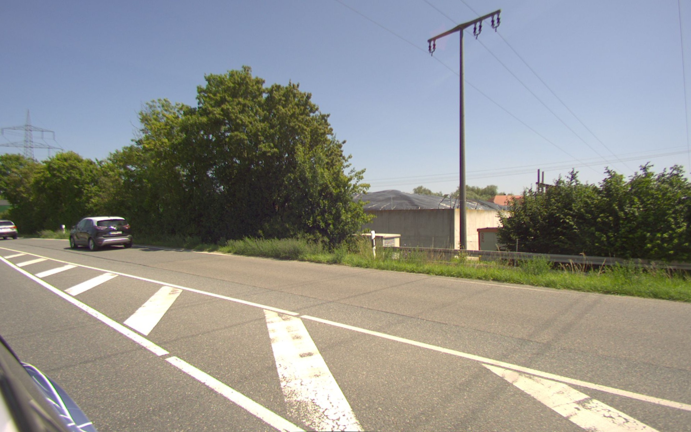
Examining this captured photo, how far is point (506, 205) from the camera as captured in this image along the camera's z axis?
60.3 ft

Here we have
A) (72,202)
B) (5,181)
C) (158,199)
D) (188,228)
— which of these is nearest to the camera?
(188,228)

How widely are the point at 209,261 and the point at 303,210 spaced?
4.17 meters

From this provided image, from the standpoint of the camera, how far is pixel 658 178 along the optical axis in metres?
14.9

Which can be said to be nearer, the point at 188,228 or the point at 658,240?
the point at 658,240

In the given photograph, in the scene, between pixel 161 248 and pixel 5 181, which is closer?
pixel 161 248

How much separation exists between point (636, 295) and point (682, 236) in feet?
27.6

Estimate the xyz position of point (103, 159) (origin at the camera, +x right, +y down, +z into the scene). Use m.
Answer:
(-17.51, -3.97, 26.50)

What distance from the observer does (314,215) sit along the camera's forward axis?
15297 millimetres

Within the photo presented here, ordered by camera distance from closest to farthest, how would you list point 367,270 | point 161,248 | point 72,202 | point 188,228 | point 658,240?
point 367,270 < point 658,240 < point 161,248 < point 188,228 < point 72,202

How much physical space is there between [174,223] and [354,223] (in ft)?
40.2

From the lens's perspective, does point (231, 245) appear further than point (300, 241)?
Yes

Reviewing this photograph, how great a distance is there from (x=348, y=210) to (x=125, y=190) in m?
20.0

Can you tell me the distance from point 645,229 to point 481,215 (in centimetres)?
1745

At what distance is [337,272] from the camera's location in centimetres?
1018

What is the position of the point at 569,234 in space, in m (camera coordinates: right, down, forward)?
(9.89, 0.84, 15.51)

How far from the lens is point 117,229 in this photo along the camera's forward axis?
16.5 m

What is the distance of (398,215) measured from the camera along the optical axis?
2812 centimetres

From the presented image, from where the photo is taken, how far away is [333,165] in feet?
53.4

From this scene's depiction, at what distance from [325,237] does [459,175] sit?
854cm

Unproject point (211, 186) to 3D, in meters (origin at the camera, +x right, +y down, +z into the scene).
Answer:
(-6.79, -1.47, 19.00)

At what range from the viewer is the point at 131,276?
974 cm

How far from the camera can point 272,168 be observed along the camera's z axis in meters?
16.3
